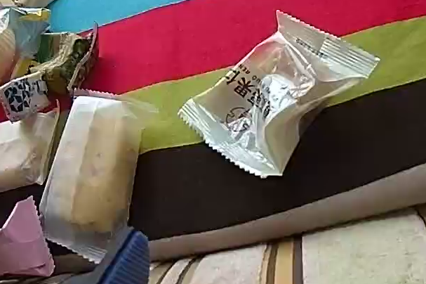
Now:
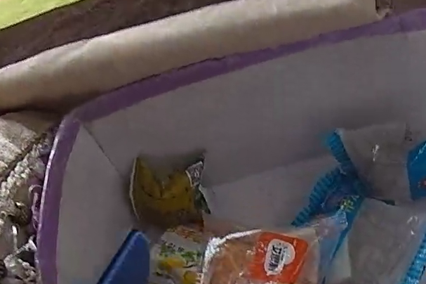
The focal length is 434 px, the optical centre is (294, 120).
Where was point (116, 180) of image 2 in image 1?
out of view
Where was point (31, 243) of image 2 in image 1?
out of view
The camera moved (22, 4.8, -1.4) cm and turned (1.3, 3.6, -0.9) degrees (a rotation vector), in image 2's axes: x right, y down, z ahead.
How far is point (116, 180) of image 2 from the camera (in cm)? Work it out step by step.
Match in image 1: out of view, so can't triangulate
Depth by eye ≈ 24.9 cm
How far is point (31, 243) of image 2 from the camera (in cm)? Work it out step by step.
Match in image 1: out of view, so can't triangulate
Depth by eye ≈ 15.8 cm
